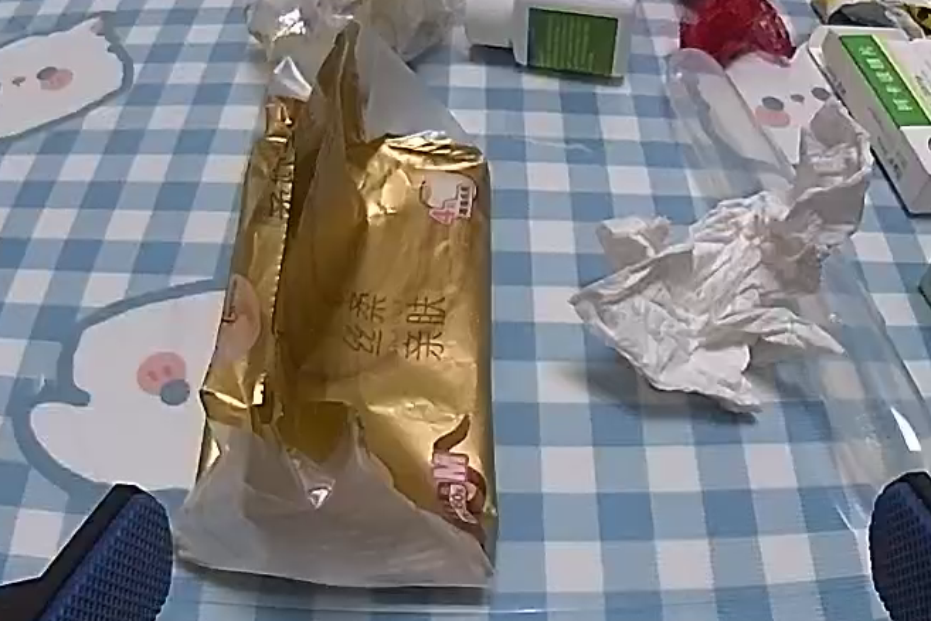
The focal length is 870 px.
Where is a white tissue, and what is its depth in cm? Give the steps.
Pixel: (709, 301)
Edge pixels: (615, 349), (860, 220)
Apparent size = √((860 - 615)² + (349 - 220)²) = 277 px
Real size ≈ 7.8 cm
Depth = focal length × real size / apparent size = 870 × 7.8 / 277 = 24.5 cm
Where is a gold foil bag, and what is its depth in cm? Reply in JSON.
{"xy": [339, 345], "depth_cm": 24.1}
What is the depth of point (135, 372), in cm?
24.5
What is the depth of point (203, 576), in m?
0.206
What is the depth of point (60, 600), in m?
0.078
